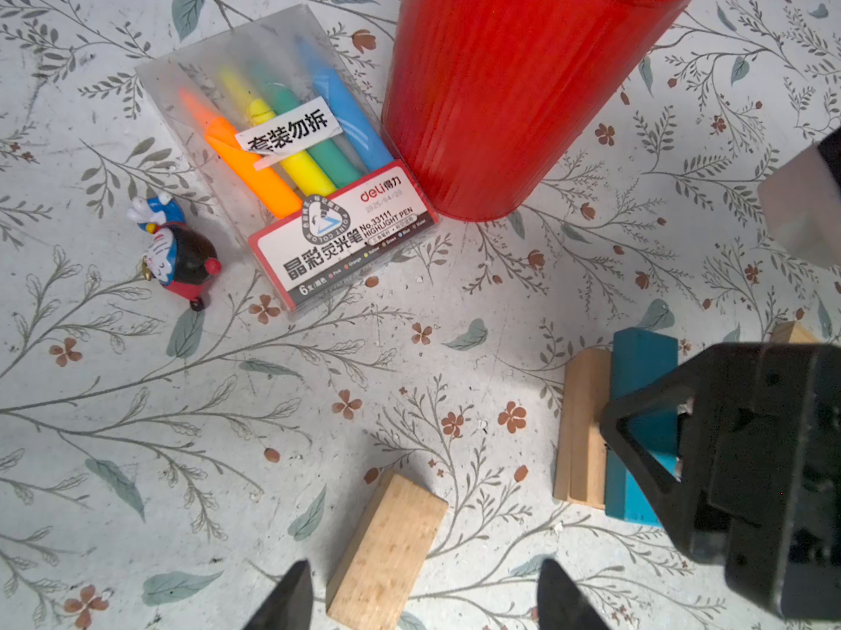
**Passing an item from the spot of the red pencil cup at pixel (x=508, y=70) to the spot of the blue block at pixel (x=644, y=351), which image direction does it move: right or left?**
right

**Looking at this photo, which side of the red pencil cup at pixel (x=508, y=70) holds the blue block at pixel (x=644, y=351), left or right?**
right

